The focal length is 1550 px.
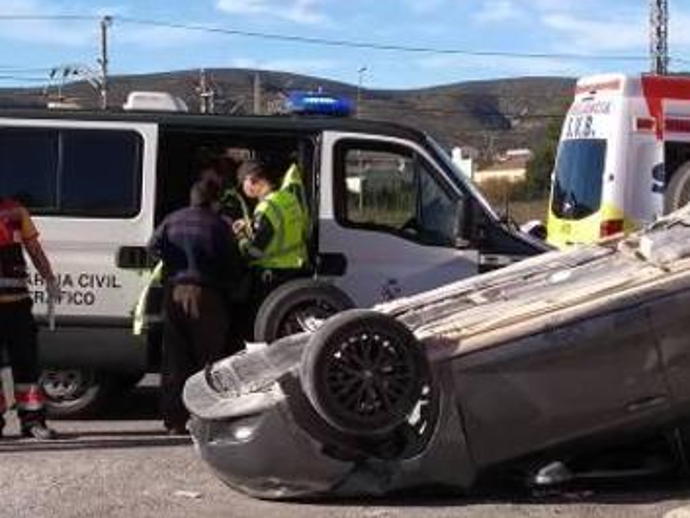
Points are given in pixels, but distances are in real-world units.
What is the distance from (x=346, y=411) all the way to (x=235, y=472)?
818 mm

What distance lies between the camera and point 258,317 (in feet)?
33.4

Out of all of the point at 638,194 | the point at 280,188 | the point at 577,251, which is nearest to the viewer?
the point at 577,251

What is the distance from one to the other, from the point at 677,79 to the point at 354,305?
18.3 feet

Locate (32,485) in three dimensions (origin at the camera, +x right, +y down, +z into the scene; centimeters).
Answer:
(-172, 125, 862)

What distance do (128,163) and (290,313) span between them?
187cm

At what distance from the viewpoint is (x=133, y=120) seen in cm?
1123

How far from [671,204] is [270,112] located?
3531 mm

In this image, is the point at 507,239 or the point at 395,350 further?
the point at 507,239

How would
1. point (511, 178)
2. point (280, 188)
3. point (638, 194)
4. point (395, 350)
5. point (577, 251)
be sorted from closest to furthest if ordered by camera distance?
point (395, 350)
point (577, 251)
point (280, 188)
point (638, 194)
point (511, 178)

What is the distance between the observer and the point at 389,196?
11607mm

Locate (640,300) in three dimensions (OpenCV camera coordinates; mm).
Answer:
(1472, 204, 7745)

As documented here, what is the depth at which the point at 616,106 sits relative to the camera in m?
14.6

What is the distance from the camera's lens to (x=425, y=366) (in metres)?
7.60

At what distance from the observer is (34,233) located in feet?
33.1

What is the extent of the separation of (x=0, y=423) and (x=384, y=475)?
341 cm

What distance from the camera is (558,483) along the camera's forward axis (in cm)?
832

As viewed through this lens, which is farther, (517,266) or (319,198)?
(319,198)

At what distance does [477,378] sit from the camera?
764 cm

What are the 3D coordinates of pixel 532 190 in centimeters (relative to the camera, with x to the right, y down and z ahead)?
(499, -182, 4124)

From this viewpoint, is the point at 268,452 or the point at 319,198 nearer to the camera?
the point at 268,452

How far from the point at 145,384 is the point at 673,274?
7072 mm

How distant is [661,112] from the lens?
14.7m
